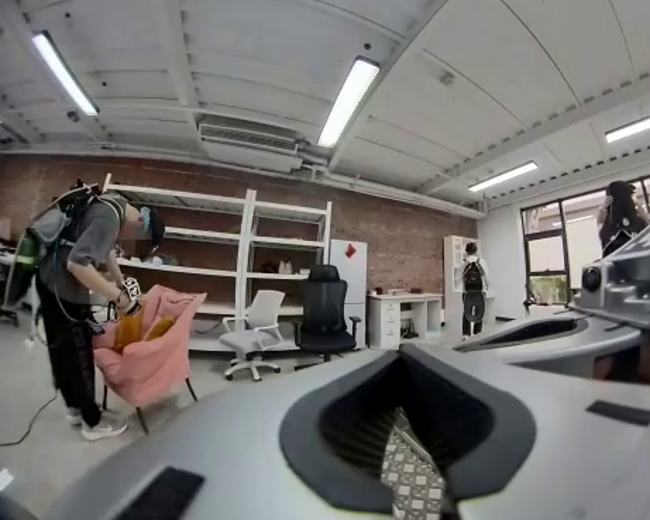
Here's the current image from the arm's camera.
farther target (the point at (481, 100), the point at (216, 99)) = point at (216, 99)
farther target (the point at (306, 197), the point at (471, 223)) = point at (471, 223)
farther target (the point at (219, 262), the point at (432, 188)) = point at (432, 188)
